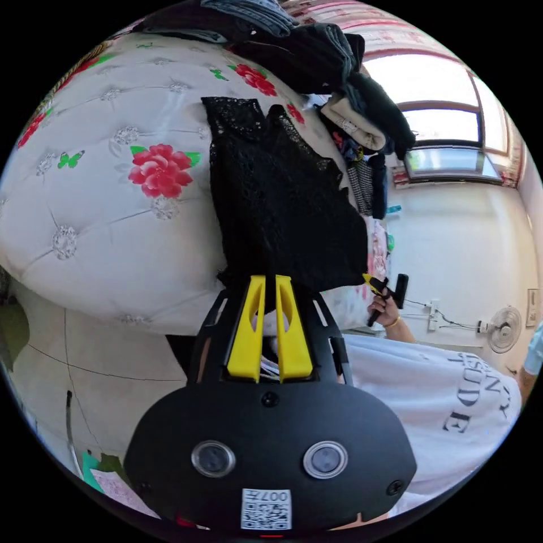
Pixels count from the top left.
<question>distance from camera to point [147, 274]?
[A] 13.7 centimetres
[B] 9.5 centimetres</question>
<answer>[A] 13.7 centimetres</answer>
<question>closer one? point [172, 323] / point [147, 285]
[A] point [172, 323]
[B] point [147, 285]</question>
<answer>[B] point [147, 285]</answer>
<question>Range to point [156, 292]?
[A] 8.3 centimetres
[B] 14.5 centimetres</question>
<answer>[B] 14.5 centimetres</answer>
